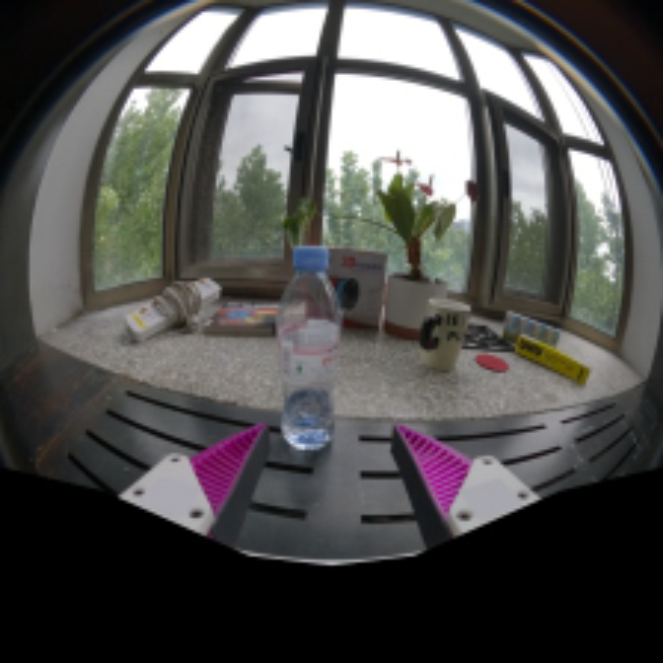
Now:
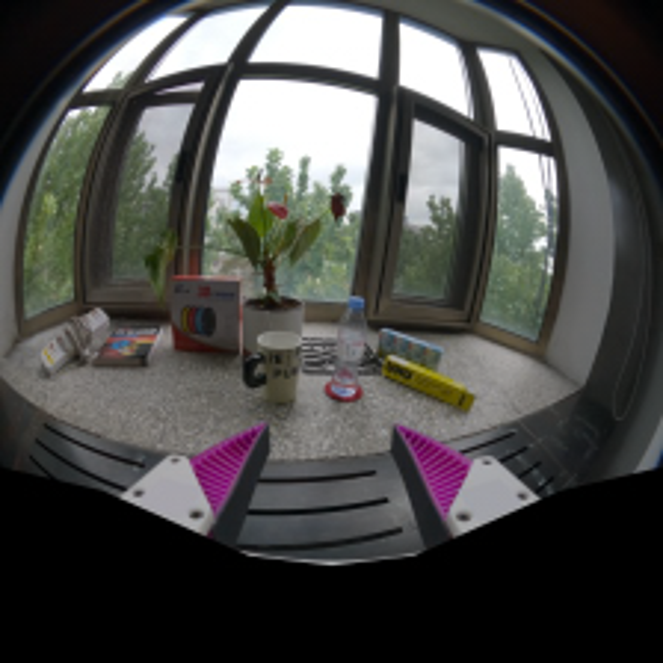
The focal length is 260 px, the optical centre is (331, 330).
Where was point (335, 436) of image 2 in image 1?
[505, 397]
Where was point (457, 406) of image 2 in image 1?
[576, 380]
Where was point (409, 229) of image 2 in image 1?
[513, 224]
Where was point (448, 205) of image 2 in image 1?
[538, 204]
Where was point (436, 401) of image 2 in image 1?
[561, 375]
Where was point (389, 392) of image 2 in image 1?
[525, 366]
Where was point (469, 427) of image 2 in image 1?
[588, 396]
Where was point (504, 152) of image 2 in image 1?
[573, 155]
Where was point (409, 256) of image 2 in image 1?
[514, 249]
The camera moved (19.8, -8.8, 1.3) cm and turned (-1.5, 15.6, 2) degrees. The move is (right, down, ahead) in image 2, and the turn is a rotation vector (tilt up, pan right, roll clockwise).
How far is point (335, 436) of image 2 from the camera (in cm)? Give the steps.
Match in image 1: (505, 397)
Lens distortion: too large to triangulate
Depth ≈ 44.1 cm
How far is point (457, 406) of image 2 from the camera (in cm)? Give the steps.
Match in image 1: (576, 380)
Lens distortion: too large to triangulate
Depth ≈ 56.2 cm
